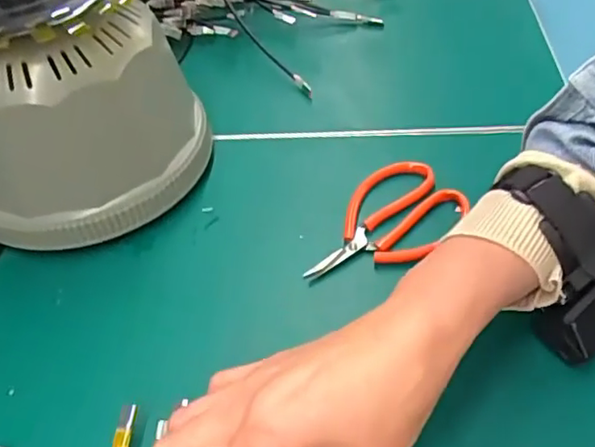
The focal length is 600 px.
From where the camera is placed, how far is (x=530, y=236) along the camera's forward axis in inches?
11.19

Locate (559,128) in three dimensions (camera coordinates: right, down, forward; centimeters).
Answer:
(14.0, -5.0, 29.9)

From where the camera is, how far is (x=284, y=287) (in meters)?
0.373

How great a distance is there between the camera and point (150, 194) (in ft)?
1.291

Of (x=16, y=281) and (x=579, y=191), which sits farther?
(x=16, y=281)

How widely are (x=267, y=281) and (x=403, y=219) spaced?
0.310ft

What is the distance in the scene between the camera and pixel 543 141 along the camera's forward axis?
31.5cm

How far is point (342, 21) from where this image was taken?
0.549 m

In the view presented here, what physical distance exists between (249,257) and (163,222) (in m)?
0.065

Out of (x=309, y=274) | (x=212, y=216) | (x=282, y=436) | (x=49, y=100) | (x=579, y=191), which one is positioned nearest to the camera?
(x=282, y=436)

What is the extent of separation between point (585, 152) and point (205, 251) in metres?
0.235

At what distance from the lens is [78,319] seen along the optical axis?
1.233ft

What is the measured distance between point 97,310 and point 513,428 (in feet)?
0.800

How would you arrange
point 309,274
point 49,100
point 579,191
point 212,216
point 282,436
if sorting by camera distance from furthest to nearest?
point 212,216, point 309,274, point 49,100, point 579,191, point 282,436

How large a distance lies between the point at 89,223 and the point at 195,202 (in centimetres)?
6.9

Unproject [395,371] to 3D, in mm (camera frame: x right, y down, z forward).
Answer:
(41, 60, 249)

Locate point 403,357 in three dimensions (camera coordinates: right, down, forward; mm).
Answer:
(45, 55, 250)

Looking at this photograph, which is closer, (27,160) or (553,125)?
(553,125)

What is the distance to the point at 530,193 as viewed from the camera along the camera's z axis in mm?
291

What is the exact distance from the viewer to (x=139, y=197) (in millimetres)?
390

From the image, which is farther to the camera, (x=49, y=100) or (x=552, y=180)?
(x=49, y=100)

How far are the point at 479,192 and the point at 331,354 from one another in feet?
1.116

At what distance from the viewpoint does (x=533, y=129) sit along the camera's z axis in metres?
0.326
